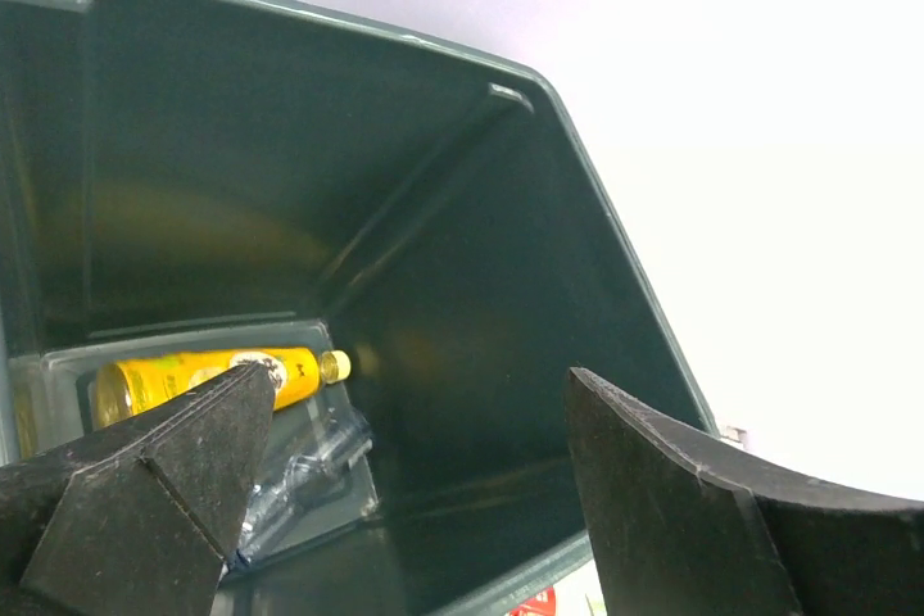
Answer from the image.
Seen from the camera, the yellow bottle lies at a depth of 15.7 in.
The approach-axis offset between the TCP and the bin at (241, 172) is 8.1 in.
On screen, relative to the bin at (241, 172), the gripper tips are lower.
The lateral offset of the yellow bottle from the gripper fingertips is 8.2 in to the left.
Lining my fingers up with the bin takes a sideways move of 4.6 in to the left.
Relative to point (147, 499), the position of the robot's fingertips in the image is higher.
